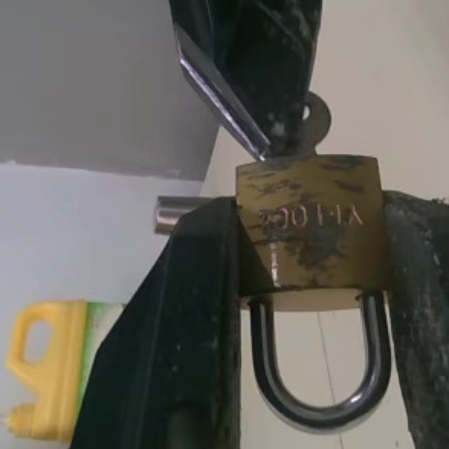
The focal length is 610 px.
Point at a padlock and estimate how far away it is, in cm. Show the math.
Location: (312, 213)
Edge pixels: (311, 156), (320, 431)
Size in pixels = √((320 - 311)² + (431 - 156)²) = 275 px
Physical size ≈ 4.2 cm
Depth = focal length × physical size / size in pixels = 610 × 4.2 / 275 = 9.3 cm
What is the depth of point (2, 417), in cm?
63.4
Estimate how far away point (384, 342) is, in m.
0.092
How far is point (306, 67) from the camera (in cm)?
10.8
